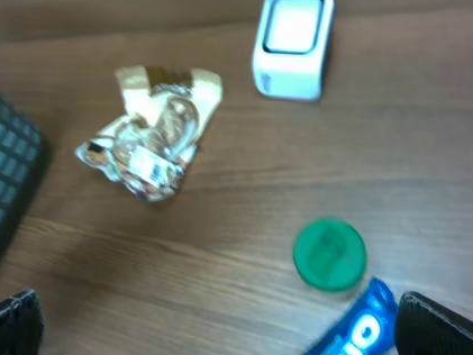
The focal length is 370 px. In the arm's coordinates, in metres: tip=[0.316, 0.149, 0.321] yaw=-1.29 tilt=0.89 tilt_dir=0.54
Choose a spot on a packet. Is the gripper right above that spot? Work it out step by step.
Packet: at (142, 149)
Where the gripper would land: (313, 333)
Error right in the picture ~ -0.204 m
Error up in the picture ~ 0.233 m
Picture right, in the arm's axes = (cos(yaw), sin(yaw)) = (cos(-1.29), sin(-1.29)) = (0.277, -0.961)
Picture up, in the arm's axes = (-sin(yaw), cos(yaw)) = (0.961, 0.277)
Move = error right * picture right + error up * picture up = -0.204 * (0.277, -0.961) + 0.233 * (0.961, 0.277) = (0.167, 0.261) m
Goal = tip + move = (0.316, 0.149) + (0.167, 0.261) = (0.483, 0.410) m
Distance to move = sqrt(0.167**2 + 0.261**2) = 0.310 m
Lined up (within 0.02 m)? 0.310 >= 0.02, so no
